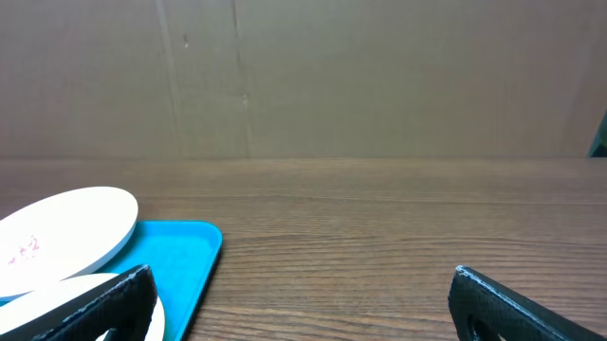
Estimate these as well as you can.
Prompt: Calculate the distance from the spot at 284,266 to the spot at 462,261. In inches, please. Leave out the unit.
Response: 8.0

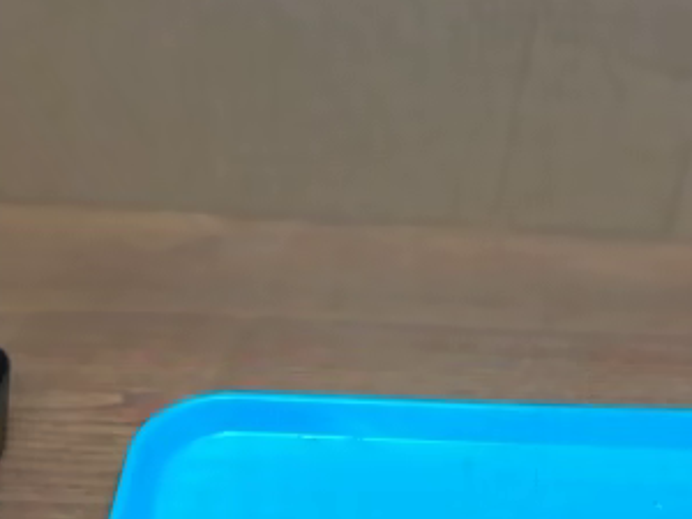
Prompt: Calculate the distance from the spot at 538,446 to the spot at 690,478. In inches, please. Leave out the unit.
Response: 2.8

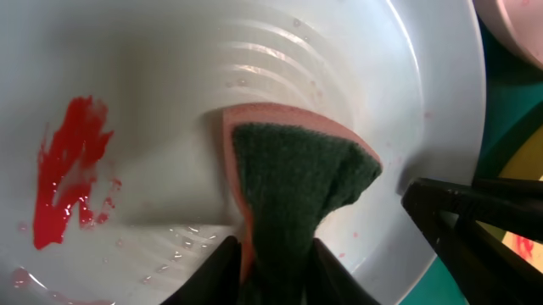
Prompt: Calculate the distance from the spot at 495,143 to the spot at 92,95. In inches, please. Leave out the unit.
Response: 7.0

